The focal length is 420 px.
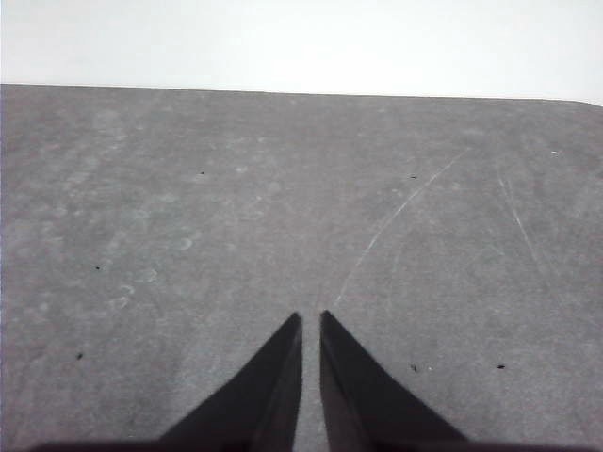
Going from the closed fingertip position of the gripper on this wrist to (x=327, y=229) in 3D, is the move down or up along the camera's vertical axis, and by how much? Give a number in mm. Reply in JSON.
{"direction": "up", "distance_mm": 26}

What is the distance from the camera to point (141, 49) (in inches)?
25.21

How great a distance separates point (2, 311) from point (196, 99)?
1.464 feet

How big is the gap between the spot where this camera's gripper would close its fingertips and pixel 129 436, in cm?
14.7

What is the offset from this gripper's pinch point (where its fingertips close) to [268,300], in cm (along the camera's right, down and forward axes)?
(-2.9, 2.3, 17.1)

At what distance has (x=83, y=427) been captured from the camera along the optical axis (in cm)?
21.4

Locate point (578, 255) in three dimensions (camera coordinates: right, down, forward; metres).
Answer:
(0.219, 0.025, 0.349)

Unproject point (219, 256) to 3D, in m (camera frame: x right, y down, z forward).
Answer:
(-0.071, 0.025, 0.333)

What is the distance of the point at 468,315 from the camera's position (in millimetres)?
289

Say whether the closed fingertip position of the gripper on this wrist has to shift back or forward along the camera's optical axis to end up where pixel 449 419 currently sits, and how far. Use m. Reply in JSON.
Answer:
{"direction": "forward", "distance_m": 0.102}

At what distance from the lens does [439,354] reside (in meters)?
0.261

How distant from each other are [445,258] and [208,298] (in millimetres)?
186

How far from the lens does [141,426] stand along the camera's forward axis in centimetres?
21.6

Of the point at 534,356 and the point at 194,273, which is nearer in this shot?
the point at 534,356

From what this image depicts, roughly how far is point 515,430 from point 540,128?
0.485m

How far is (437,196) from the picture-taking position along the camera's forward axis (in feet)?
1.390

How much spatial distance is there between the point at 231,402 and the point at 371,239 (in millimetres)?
291

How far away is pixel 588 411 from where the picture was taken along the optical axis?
0.231m

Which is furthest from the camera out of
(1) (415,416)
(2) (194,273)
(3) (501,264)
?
(3) (501,264)

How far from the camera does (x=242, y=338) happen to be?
0.266 meters

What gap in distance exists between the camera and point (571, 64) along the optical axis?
0.640m

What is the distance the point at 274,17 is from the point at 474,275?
0.477 m

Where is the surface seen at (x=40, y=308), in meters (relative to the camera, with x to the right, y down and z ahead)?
(-0.176, 0.055, 0.280)

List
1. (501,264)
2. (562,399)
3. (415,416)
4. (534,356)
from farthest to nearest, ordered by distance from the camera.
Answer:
(501,264)
(534,356)
(562,399)
(415,416)

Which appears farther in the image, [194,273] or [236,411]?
[194,273]

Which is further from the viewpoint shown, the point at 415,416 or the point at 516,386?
the point at 516,386

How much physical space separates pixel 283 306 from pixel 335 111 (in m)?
0.408
